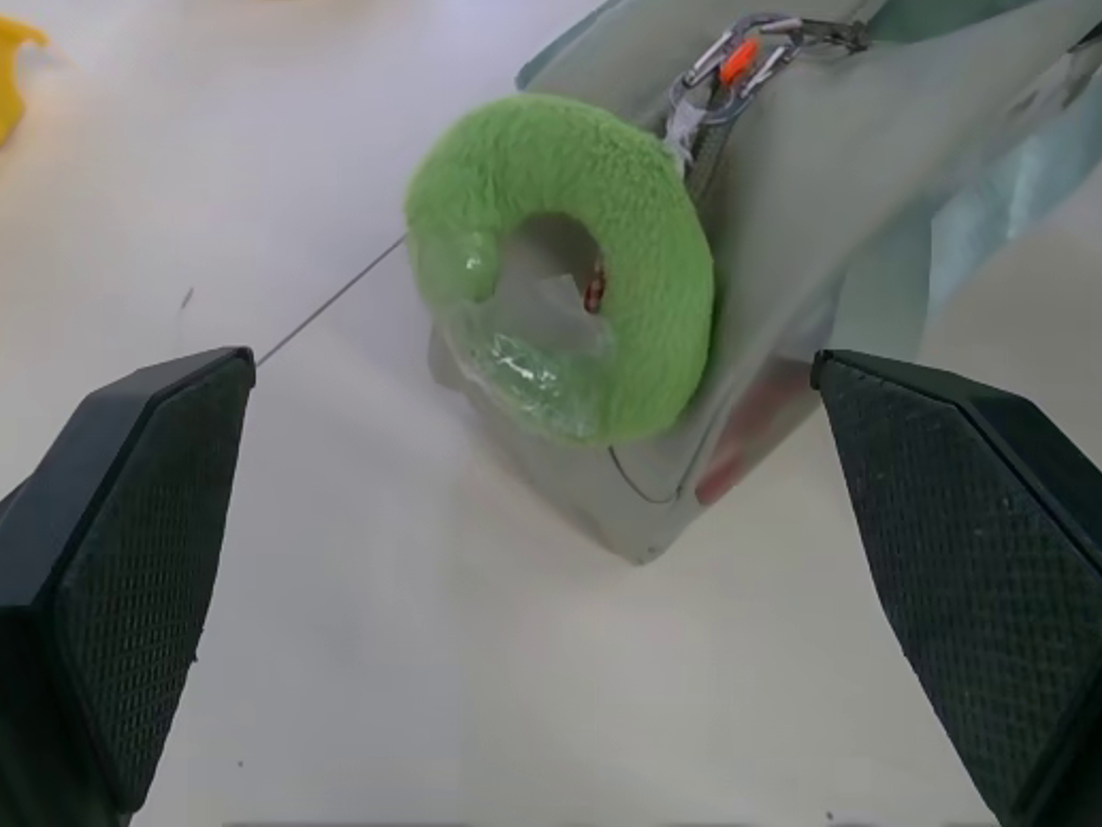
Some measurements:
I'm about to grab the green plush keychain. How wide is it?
I'd say 0.056 m.
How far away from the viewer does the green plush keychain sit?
Estimated at 0.164 m.
